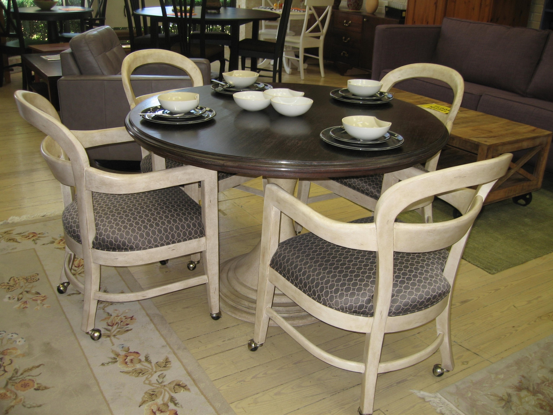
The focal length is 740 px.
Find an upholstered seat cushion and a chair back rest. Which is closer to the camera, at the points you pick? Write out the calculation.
Upholstered seat cushion: pixel (358, 275), depth: about 228.1 cm
Chair back rest: pixel (440, 189), depth: about 201.7 cm
Comparison: 201.7 < 228.1
Answer: chair back rest
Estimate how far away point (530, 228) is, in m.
3.641
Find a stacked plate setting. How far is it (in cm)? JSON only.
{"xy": [177, 118], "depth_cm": 252.1}
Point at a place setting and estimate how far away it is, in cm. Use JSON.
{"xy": [362, 134], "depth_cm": 234.3}
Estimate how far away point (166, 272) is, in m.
3.113
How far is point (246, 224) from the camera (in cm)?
357.2
